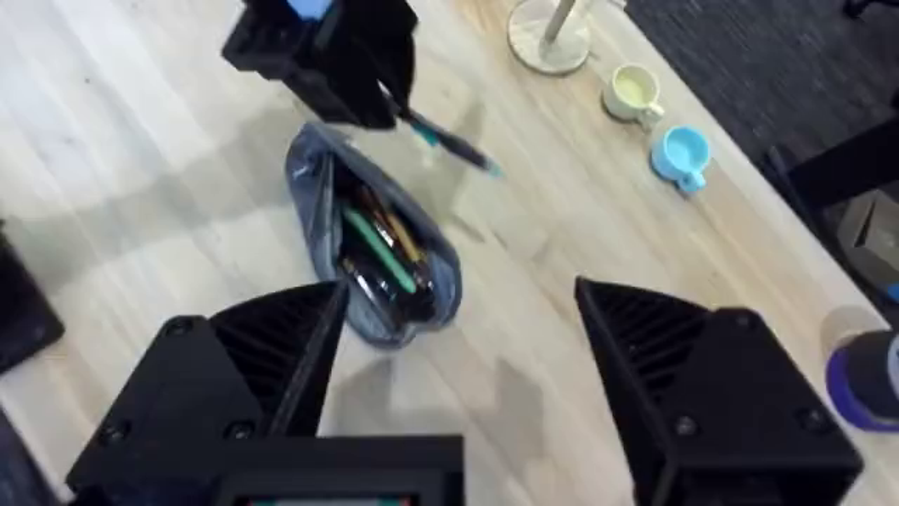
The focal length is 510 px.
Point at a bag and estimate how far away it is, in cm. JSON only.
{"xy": [332, 174], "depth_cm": 44.6}
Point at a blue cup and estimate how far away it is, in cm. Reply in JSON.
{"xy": [681, 153], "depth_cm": 57.8}
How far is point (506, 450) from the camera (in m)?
0.494
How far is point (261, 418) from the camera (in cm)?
11.4
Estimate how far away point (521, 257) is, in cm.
54.2
